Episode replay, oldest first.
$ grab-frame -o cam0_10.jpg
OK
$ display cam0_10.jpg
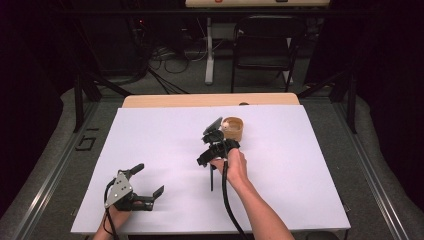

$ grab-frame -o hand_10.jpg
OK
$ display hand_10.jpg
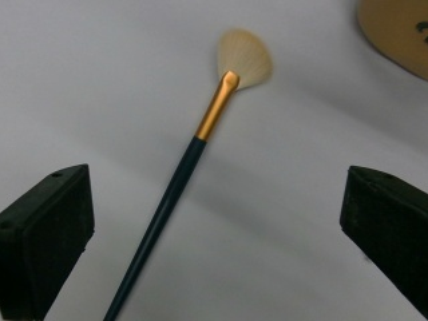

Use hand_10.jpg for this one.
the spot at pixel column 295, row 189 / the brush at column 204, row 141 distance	5 cm
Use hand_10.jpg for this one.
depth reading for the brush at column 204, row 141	14 cm
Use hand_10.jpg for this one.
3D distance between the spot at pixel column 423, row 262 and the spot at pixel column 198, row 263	10 cm
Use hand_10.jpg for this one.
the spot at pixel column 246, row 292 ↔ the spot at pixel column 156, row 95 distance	11 cm
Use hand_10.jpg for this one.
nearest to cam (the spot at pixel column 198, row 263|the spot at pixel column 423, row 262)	the spot at pixel column 423, row 262
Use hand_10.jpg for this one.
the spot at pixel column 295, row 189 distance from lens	14 cm
